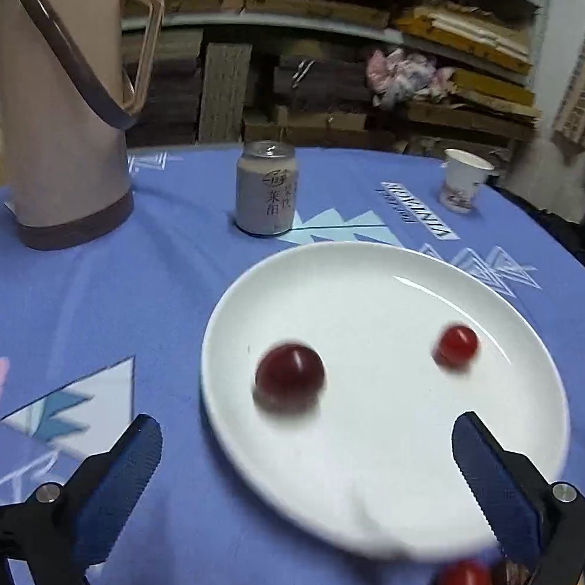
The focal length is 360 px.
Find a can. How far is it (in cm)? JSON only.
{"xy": [266, 187], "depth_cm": 33.7}
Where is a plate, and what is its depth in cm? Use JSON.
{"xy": [513, 326], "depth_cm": 27.2}
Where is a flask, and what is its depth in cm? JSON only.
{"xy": [62, 90], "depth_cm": 22.7}
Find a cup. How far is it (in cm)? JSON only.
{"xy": [466, 181], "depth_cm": 46.7}
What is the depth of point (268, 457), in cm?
18.3
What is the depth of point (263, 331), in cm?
25.5
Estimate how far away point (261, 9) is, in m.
0.898
